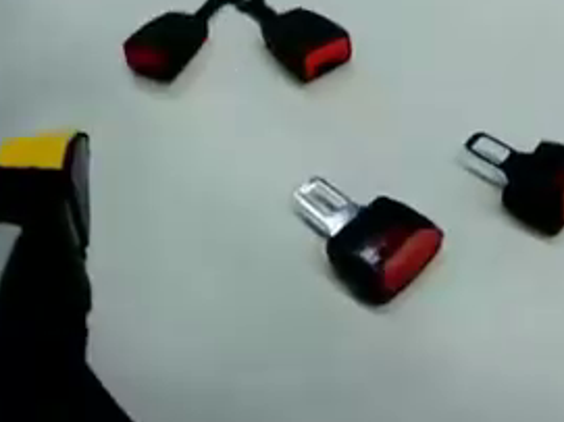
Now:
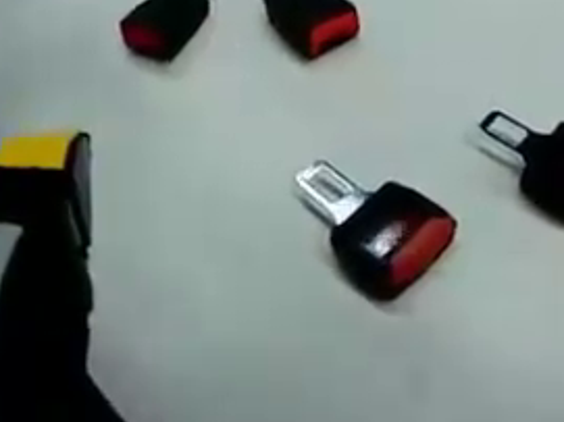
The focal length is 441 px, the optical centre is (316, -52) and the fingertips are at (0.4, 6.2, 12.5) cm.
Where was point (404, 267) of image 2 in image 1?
[395, 274]
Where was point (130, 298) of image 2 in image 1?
[128, 304]
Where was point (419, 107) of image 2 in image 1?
[408, 127]
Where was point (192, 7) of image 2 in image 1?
[191, 30]
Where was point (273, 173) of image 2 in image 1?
[271, 189]
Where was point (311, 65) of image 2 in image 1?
[306, 88]
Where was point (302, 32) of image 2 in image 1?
[297, 56]
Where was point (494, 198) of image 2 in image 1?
[478, 212]
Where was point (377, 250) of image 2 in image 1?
[370, 258]
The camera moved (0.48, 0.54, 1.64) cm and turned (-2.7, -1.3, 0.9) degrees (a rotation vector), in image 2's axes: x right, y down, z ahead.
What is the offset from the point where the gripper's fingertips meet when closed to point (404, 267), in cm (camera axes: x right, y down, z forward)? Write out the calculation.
In image 1: (395, 274)
Lens distortion: too large to triangulate
Depth: about 15.7 cm
Right of the camera: about 4.0 cm
Down from the camera: about 14.4 cm
From the fingertips = (right, down, depth) - fingertips = (4.0, 14.4, 15.7) - (0.4, 6.2, 12.5) = (3.6, 8.2, 3.2) cm
Between the fingers? no
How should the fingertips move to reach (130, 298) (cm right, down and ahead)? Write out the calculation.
In image 1: (128, 304)
Lens distortion: too large to triangulate
Depth: about 15.8 cm
Right of the camera: about -9.7 cm
Down from the camera: about 18.2 cm
From the fingertips = (right, down, depth) - fingertips = (-9.7, 18.2, 15.8) - (0.4, 6.2, 12.5) = (-10.1, 12.0, 3.3) cm
Between the fingers? no
